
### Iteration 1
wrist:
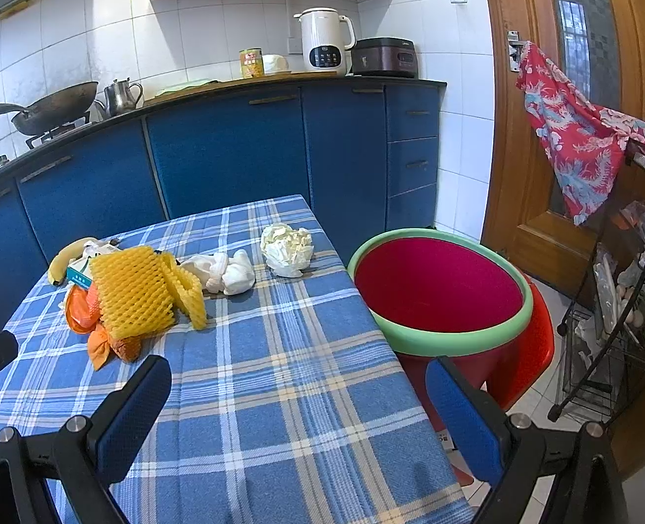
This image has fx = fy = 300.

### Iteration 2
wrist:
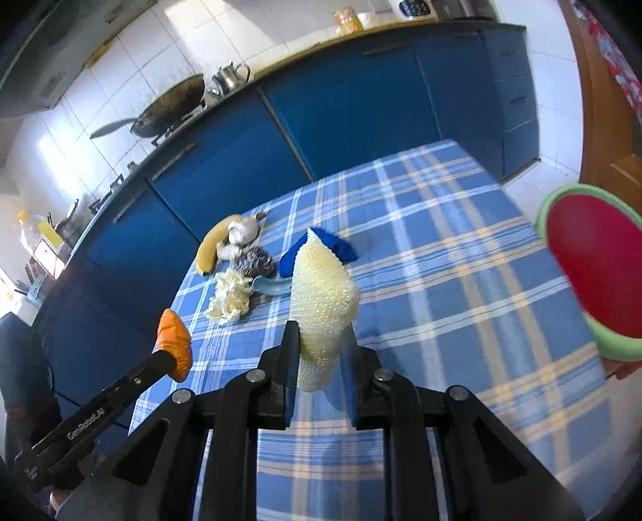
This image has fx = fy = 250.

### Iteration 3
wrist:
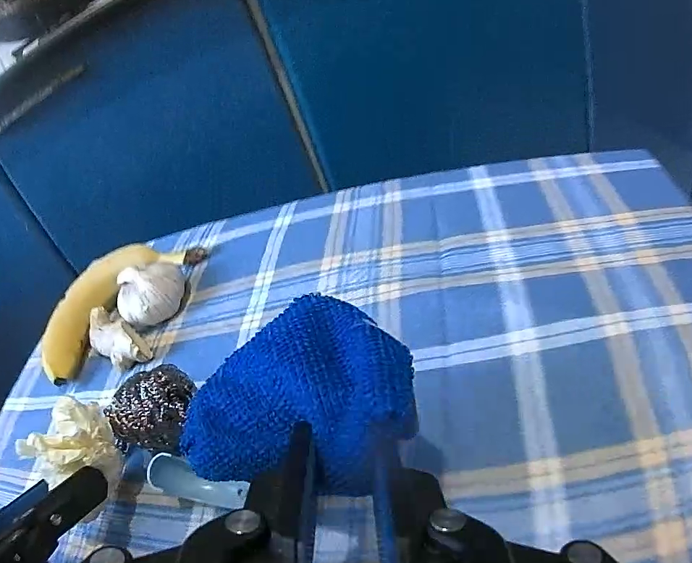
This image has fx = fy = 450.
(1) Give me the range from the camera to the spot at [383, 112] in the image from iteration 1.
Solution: Close to 1041 mm.
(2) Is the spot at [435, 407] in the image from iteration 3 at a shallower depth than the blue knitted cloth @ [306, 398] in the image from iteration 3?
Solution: no
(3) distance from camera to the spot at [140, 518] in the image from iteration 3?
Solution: 185 mm.
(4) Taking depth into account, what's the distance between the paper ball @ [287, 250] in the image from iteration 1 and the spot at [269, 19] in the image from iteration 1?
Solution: Roughly 1355 mm.
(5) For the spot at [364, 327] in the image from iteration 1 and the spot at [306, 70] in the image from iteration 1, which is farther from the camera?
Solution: It would be the spot at [306, 70] in the image from iteration 1.
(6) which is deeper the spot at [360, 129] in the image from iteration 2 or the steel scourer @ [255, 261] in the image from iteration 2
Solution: I think the spot at [360, 129] in the image from iteration 2.
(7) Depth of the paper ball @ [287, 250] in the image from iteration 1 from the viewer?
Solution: Maybe 330 mm.
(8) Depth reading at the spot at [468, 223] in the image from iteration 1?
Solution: Around 1387 mm.
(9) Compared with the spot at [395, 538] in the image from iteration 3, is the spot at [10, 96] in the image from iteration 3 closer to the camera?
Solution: no
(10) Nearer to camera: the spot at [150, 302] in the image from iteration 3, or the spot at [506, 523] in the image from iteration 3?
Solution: I'd say the spot at [506, 523] in the image from iteration 3.
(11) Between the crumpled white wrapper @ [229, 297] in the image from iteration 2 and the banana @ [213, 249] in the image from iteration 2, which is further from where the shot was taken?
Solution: I think the banana.
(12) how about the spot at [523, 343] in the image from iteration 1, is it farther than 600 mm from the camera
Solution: no
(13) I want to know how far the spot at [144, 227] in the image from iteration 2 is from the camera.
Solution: The camera is 591 mm from the spot at [144, 227] in the image from iteration 2.
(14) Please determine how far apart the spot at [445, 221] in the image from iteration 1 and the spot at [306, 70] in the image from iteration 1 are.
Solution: That's roughly 1008 mm.
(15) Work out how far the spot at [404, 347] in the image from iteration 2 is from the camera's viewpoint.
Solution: About 178 mm from the camera.
